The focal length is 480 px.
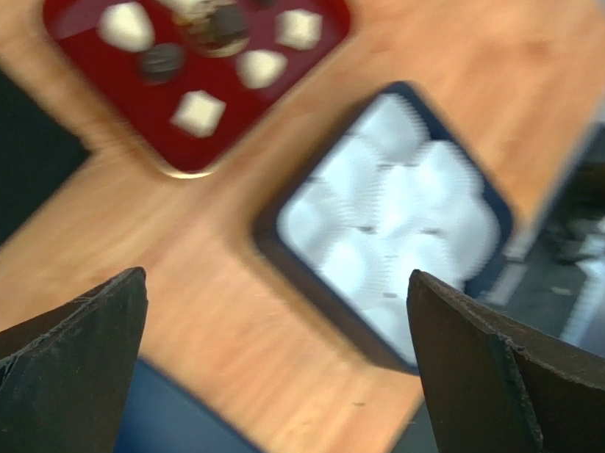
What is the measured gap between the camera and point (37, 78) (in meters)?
0.321

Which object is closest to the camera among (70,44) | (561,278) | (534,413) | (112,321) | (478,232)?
(534,413)

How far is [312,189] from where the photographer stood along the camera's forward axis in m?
0.378

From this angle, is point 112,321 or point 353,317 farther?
point 353,317

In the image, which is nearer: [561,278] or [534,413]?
[534,413]

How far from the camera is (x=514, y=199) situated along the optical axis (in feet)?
1.737

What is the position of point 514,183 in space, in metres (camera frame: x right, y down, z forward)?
(0.231, -0.048, 0.532)

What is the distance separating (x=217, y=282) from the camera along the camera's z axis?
367 mm

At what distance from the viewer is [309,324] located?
399 mm

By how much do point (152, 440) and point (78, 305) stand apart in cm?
26.8

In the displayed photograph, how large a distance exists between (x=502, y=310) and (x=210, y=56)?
37.5cm

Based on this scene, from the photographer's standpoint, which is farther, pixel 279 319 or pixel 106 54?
pixel 279 319

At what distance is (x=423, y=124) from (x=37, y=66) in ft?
1.026

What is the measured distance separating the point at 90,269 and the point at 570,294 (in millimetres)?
503

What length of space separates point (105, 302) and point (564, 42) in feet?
2.176

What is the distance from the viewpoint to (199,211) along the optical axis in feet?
1.201

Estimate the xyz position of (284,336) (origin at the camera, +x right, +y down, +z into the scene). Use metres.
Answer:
(-0.015, 0.089, 0.388)

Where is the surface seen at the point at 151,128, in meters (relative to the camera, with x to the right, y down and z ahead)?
(-0.114, -0.074, 0.351)

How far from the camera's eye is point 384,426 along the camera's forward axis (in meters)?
0.422

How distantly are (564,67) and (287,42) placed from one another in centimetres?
38.4

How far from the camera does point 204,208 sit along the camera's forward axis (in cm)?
36.8

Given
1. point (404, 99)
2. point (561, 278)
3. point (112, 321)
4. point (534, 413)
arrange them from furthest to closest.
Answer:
point (561, 278) > point (404, 99) > point (112, 321) > point (534, 413)

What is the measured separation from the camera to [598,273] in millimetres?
576
